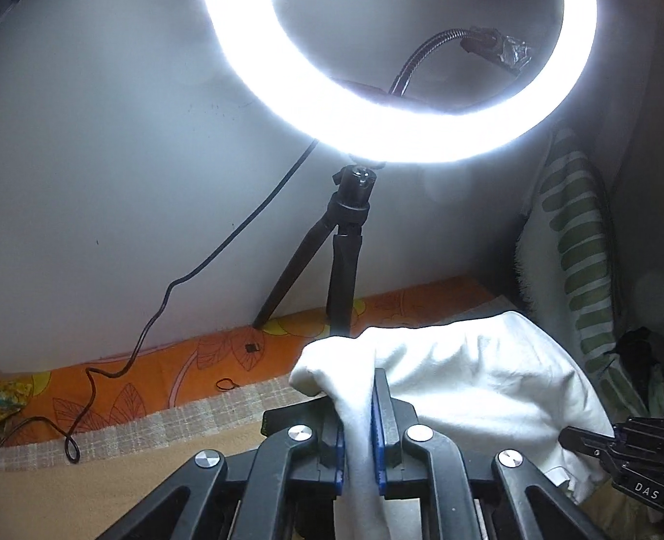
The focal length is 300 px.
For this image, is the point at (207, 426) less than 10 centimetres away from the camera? No
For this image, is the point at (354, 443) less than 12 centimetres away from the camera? Yes
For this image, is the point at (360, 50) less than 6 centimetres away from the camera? No
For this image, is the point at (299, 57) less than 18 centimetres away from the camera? Yes
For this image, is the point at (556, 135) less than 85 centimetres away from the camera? Yes
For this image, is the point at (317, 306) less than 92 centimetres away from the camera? Yes
